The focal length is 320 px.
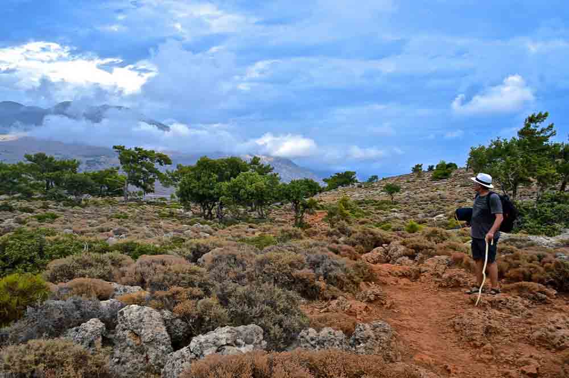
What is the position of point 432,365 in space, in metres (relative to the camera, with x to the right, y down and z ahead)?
(2.10, 2.52, 4.62)

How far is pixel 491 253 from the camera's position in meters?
6.48

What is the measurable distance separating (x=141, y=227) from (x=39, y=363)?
765 inches

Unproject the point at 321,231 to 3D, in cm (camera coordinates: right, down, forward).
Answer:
(180, 206, 1566)

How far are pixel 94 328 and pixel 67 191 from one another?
190 feet

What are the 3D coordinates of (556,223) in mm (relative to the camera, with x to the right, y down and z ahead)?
(16489, 2068, 19672)

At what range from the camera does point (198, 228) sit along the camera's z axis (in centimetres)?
2300

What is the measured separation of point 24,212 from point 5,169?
32.9 meters

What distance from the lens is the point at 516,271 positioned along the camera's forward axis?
7953 millimetres

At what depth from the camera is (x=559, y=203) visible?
72.8ft

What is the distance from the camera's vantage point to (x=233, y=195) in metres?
32.9

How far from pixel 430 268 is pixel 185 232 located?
49.0ft

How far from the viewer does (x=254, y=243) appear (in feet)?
41.4

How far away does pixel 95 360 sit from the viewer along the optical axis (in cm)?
367

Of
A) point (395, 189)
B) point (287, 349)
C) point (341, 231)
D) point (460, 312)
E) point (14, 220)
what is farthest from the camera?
point (395, 189)

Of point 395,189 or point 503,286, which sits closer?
point 503,286

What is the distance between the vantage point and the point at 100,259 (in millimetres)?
8367

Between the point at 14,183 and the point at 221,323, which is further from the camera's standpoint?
the point at 14,183

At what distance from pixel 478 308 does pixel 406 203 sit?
37063mm

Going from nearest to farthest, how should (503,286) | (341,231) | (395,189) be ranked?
(503,286), (341,231), (395,189)

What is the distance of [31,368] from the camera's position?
3.31m

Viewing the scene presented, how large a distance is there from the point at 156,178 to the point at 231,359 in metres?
55.6

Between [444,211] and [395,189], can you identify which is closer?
[444,211]
